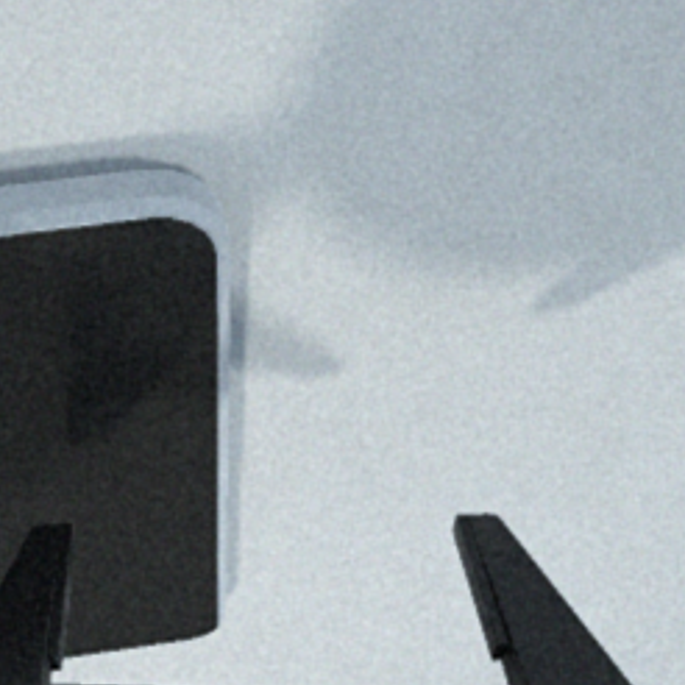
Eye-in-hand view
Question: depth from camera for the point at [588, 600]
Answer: 0.275 m

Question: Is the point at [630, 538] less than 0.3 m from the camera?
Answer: yes

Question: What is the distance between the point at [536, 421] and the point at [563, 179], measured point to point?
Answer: 0.066 m

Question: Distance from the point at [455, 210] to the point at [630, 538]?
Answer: 0.148 m

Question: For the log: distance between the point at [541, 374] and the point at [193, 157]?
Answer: 0.086 m

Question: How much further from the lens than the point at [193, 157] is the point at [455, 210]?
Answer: 0.020 m

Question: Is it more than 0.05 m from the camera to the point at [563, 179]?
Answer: yes

